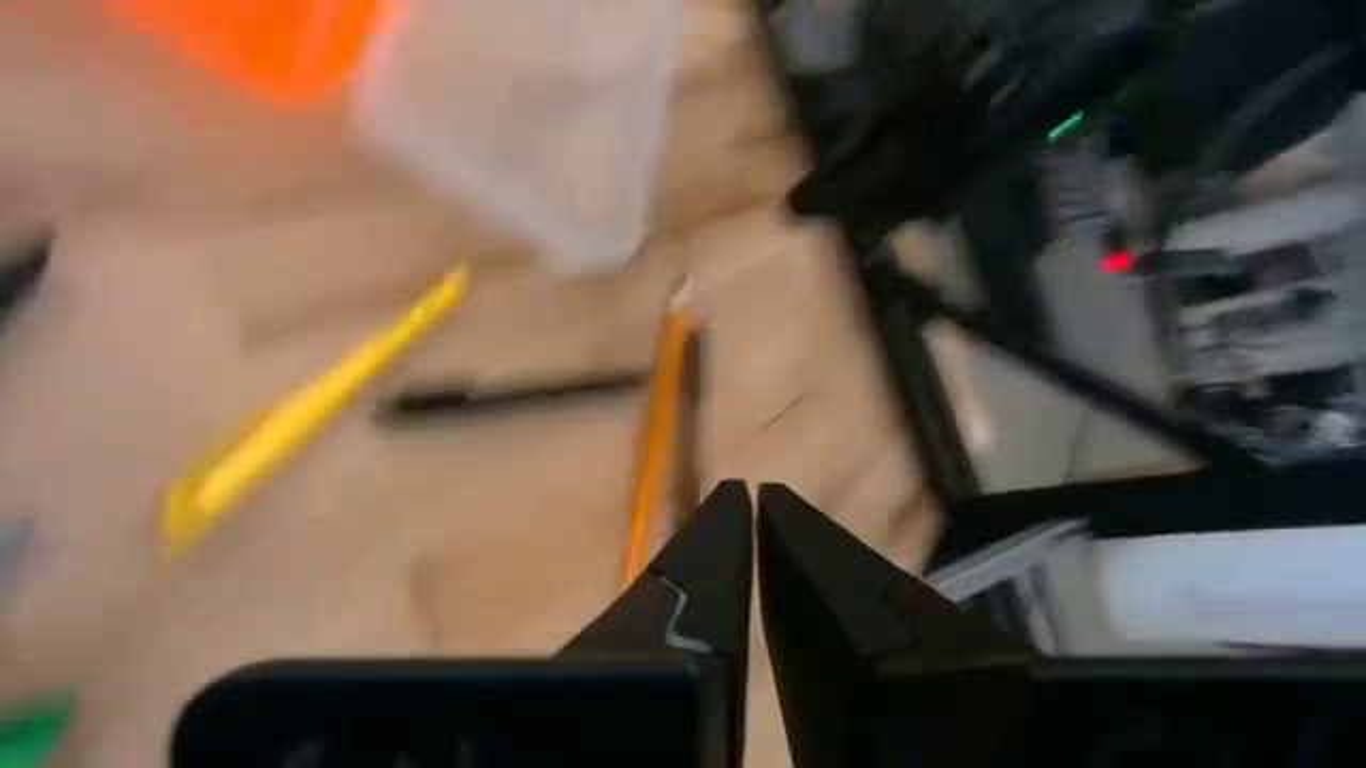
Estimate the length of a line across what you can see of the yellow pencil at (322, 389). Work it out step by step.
Physical size ≈ 14.3 cm
Edge pixels: (162, 533), (460, 267)
Apparent size = √((460 - 162)² + (533 - 267)²) = 399 px
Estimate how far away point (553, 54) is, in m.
0.374
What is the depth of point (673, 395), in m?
0.362
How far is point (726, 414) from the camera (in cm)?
38.9
